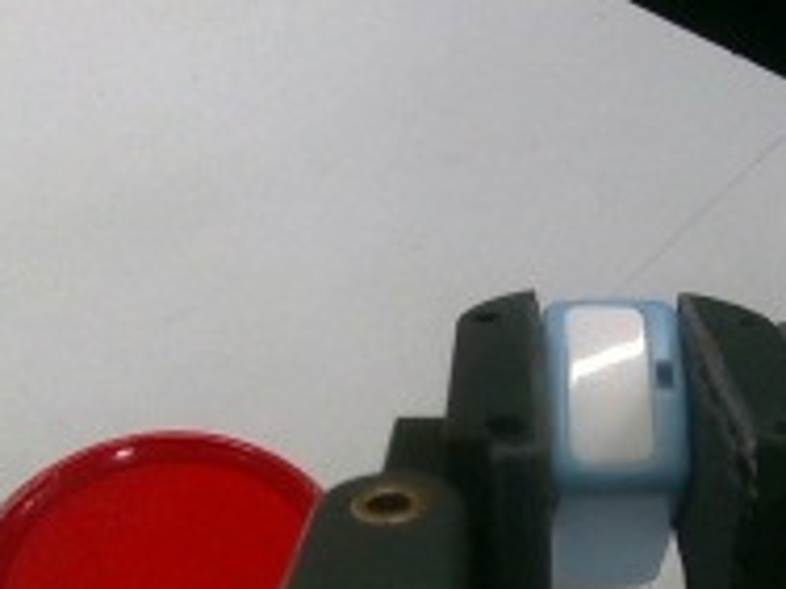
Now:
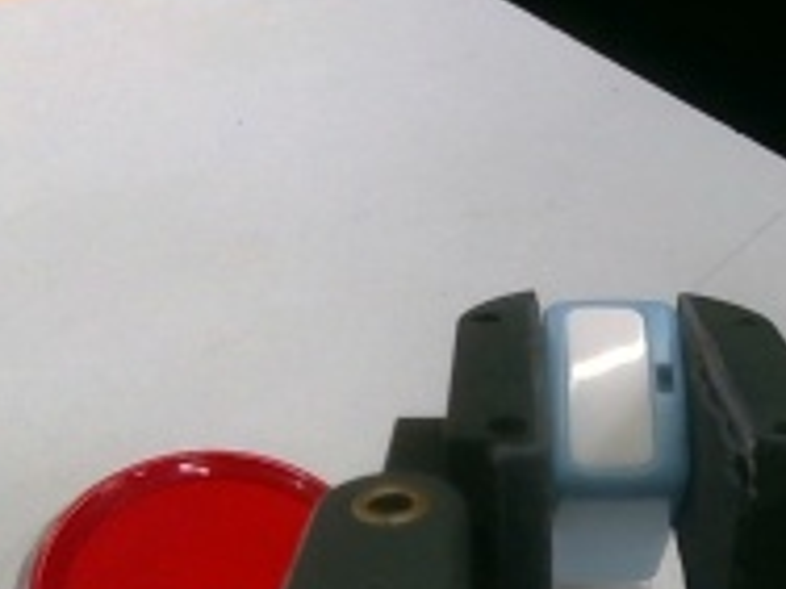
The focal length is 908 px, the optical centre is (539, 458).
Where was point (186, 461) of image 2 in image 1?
[137, 444]
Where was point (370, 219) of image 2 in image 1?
[337, 171]
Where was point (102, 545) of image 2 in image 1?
[41, 540]
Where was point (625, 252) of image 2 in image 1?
[613, 191]
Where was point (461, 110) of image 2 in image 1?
[436, 49]
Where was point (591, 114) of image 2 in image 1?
[576, 45]
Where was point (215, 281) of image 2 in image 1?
[170, 248]
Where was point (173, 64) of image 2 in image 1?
[126, 19]
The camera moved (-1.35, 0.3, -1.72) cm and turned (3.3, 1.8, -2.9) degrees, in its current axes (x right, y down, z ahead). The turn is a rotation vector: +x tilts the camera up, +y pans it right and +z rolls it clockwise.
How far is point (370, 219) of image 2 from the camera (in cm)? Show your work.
In image 1: (337, 171)
Lens distortion: small
Corrected for the turn = (337, 171) rotated by (-3.3, -1.8, 2.9) degrees = (324, 215)
Parallax in x = 324 − 370 = -46 px
Pixels from centre = 324 − 539 = -215 px
Depth = (focal length × move right − pixels from centre × move ahead) / parallax = (908 × (-1.35) − (-215) × (-1.72)) / (-46) = (-1225.8 − 369.8) / (-46) = -1595.6 / (-46) = 34.7 cm
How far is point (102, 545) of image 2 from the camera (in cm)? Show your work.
In image 1: (41, 540)
Lens distortion: small
Corrected for the turn = (41, 540) rotated by (-3.3, -1.8, 2.9) degrees = (-5, 568)
Parallax in x = -5 − 102 = -107 px
Pixels from centre = -5 − 539 = -544 px
Depth = (focal length × move right − pixels from centre × move ahead) / parallax = (908 × (-1.35) − (-544) × (-1.72)) / (-107) = (-1225.8 − 935.68) / (-107) = -2161.48 / (-107) = 20.2 cm
